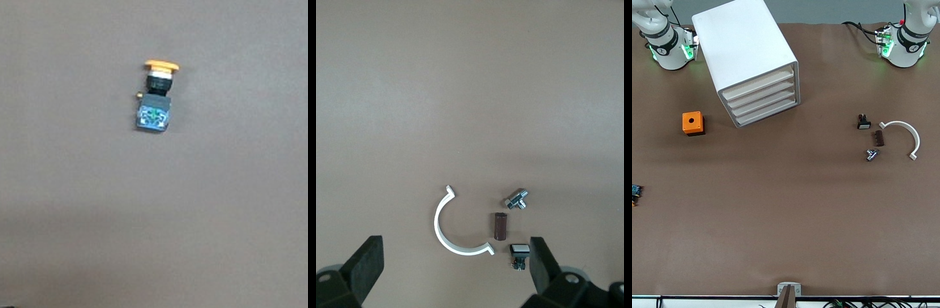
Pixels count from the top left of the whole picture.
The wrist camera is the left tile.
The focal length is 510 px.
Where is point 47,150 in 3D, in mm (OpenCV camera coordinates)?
(-127, -3, 598)

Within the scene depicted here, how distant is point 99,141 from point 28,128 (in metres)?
0.086

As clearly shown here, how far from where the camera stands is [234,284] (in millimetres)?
612

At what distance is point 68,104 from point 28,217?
0.143 meters

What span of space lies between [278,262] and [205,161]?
153 mm

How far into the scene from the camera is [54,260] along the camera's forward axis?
605 mm

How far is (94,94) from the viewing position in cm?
59.7

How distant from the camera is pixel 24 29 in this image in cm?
59.1

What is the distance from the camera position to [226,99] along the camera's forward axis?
0.601 m

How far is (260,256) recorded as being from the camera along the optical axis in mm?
611

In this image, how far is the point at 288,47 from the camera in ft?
1.969

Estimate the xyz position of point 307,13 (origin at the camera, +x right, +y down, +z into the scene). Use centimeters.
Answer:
(17.7, -16.1, 59.9)

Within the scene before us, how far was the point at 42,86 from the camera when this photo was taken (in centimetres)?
59.5

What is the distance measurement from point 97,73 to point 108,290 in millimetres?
261

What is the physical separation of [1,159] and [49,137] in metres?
0.063

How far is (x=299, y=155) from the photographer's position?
23.88 inches

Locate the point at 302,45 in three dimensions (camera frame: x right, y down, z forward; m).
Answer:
(0.171, -0.126, 0.600)

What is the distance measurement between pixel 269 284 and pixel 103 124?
280mm
